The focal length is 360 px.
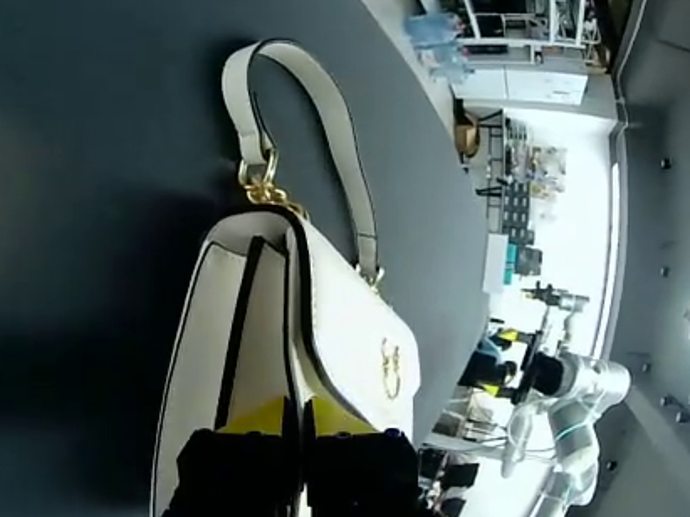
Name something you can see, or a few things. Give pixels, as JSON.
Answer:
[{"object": "gold clasp", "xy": [393, 366]}]

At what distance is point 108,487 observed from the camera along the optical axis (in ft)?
0.333

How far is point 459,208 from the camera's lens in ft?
2.463

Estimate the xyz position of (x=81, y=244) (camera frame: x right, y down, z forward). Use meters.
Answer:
(-0.087, -0.006, 0.095)

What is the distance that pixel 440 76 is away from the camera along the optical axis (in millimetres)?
3435

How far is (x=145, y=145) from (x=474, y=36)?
4290 millimetres

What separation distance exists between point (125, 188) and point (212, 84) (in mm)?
64

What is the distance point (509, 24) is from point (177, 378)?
4.516 metres

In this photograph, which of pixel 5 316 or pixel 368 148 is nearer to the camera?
pixel 5 316

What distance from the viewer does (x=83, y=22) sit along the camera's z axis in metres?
0.077

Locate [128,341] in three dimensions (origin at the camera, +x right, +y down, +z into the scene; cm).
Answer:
(-8.2, 3.1, 11.4)

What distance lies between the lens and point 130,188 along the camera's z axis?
110 mm

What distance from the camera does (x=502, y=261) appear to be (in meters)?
1.805

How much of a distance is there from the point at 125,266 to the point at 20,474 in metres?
0.092

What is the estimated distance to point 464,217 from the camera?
32.22 inches

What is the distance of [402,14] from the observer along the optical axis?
279.9 centimetres

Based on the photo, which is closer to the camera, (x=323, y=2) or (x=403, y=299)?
(x=323, y=2)

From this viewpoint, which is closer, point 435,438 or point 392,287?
point 392,287
